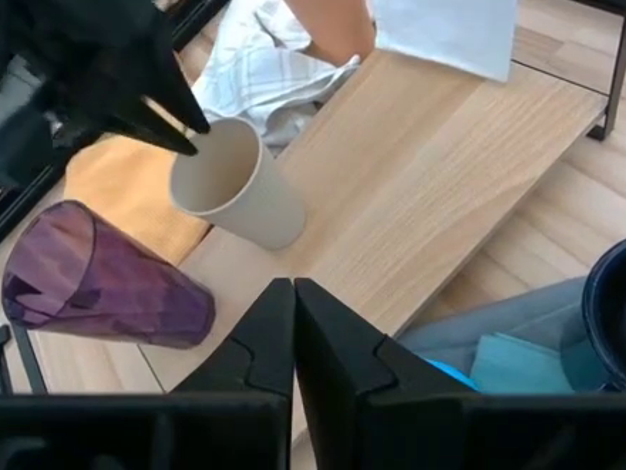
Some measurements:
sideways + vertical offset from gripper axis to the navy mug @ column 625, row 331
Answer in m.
0.179 m right, then 0.081 m down.
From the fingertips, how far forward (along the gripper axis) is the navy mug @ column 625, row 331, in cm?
Approximately 10.3 cm.
